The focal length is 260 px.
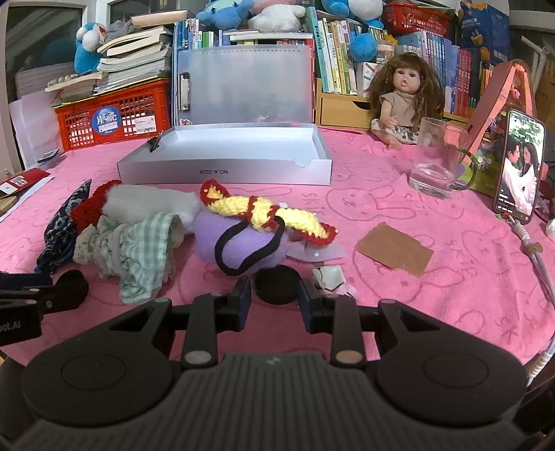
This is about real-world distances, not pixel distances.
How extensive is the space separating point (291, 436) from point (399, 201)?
0.316m

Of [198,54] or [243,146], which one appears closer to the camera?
[243,146]

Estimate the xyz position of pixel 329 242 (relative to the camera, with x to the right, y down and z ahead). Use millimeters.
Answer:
(41, 16, 188)

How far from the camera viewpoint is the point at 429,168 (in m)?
0.312

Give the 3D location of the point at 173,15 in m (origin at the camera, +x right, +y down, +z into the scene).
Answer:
(-0.258, -0.528, 0.469)

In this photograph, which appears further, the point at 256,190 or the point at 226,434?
the point at 256,190

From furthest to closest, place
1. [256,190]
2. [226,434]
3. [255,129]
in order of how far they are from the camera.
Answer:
[255,129] → [256,190] → [226,434]

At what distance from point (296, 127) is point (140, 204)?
398mm

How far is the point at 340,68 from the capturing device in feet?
1.983

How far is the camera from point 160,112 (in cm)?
56.6

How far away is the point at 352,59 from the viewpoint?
0.585 metres

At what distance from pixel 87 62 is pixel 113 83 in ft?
0.520

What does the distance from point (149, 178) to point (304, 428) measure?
0.361 metres

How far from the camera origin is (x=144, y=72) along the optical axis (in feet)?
1.644

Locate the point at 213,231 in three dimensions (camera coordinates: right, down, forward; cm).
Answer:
(-4.7, 0.8, 19.5)

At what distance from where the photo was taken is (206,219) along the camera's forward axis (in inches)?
7.97

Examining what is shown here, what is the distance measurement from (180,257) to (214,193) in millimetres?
63

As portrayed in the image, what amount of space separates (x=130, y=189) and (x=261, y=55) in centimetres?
51.0

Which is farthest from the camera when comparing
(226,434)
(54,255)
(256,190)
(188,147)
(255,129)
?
(255,129)

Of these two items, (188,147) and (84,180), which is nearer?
(84,180)

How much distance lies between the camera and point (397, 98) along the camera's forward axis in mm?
506

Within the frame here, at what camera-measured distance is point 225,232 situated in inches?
7.39

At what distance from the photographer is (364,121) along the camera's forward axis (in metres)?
0.610
